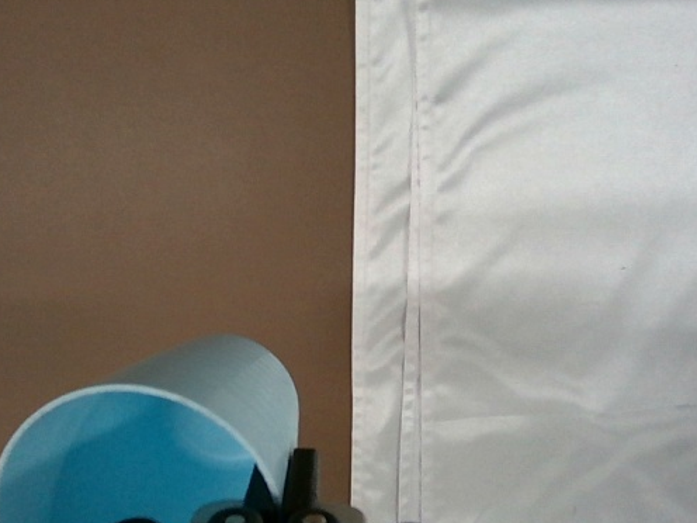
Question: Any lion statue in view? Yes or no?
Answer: No

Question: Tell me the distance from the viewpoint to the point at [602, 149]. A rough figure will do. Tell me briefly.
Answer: The depth is 432 mm.

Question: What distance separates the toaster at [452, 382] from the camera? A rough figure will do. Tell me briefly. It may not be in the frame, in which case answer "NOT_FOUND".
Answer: NOT_FOUND

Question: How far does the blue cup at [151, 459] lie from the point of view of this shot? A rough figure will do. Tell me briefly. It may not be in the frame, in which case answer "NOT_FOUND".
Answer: Close to 196 mm.

